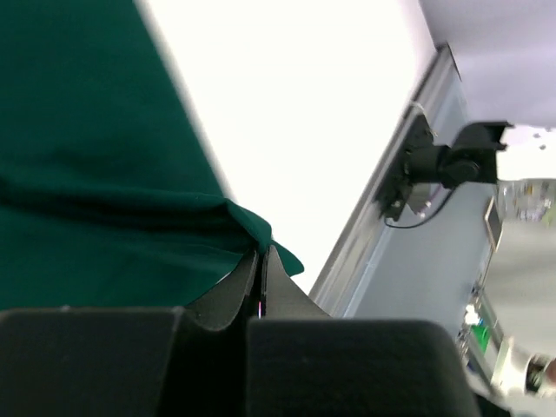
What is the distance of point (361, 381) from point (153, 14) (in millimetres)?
330

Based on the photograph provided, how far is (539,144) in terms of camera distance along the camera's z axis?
1.394ft

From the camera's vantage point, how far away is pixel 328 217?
0.455 m

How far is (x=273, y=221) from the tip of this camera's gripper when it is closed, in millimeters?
240

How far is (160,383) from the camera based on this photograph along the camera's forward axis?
0.108 feet

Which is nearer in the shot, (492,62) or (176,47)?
(176,47)

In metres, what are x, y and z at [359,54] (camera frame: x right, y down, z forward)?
(0.117, -0.222, 0.479)

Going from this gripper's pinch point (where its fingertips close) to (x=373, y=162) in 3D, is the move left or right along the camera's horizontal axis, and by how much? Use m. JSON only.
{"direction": "right", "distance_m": 0.155}

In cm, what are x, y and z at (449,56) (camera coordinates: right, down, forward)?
(34.7, -31.0, 67.5)

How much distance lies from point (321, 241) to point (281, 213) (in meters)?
0.083

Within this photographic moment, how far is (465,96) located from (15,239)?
0.835 meters

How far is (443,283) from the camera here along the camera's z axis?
0.727 metres

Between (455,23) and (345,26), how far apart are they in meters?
0.328

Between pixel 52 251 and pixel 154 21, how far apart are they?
20.6 centimetres

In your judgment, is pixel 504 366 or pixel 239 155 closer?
pixel 239 155

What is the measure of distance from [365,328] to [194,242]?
18.0 centimetres

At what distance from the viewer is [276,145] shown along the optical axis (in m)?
0.385

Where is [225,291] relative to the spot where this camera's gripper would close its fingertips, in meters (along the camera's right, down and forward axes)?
(-0.008, 0.004, -0.058)

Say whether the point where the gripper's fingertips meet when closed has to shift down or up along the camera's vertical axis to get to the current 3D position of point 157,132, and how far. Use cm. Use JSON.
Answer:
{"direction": "up", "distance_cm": 7.1}

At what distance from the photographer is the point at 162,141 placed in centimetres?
23.4

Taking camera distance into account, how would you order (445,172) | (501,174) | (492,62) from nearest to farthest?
(501,174)
(445,172)
(492,62)

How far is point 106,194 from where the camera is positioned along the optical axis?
0.635 feet

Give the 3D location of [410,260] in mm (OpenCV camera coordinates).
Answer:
(244, 90, 619)

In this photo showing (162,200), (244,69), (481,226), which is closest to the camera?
(162,200)

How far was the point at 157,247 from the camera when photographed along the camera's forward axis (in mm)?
208

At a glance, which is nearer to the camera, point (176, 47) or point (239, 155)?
point (176, 47)

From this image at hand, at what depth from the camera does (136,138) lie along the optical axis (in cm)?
21.8
